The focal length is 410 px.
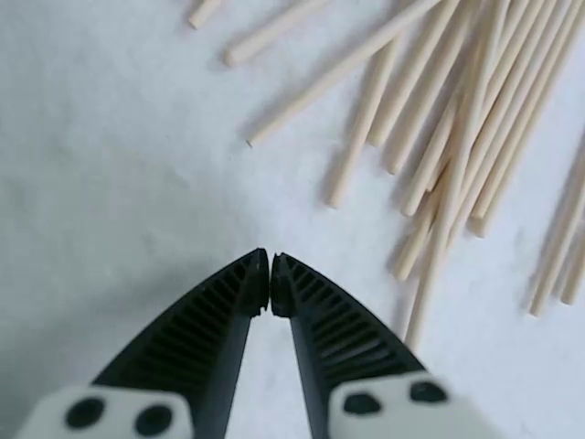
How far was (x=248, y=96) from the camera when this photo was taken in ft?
0.478

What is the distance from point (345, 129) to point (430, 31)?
52 millimetres

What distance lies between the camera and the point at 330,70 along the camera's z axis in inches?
6.00

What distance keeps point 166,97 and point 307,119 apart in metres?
0.050

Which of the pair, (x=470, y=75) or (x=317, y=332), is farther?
(x=470, y=75)

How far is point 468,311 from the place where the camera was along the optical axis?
180mm

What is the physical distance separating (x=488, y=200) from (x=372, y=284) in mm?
61

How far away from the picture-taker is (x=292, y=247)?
153mm

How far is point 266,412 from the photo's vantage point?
0.152 meters

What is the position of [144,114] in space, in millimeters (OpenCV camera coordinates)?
(-46, -32, 136)

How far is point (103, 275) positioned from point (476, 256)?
0.486ft

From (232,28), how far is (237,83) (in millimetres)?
19

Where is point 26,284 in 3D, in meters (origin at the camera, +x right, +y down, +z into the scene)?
(-0.079, 0.021, 0.127)

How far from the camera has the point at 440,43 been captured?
0.551 ft

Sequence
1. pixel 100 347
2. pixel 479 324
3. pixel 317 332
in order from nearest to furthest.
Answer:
pixel 317 332 → pixel 100 347 → pixel 479 324

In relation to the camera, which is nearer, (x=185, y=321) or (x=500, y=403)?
(x=185, y=321)

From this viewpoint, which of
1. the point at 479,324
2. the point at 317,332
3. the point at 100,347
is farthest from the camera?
the point at 479,324

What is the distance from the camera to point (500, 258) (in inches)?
7.25

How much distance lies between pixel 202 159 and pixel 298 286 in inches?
2.22

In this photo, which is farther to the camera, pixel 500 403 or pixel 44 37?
pixel 500 403

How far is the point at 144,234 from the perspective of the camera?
0.137 m

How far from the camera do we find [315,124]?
15.4 centimetres

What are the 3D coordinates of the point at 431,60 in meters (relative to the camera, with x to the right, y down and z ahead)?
(0.058, -0.062, 0.167)
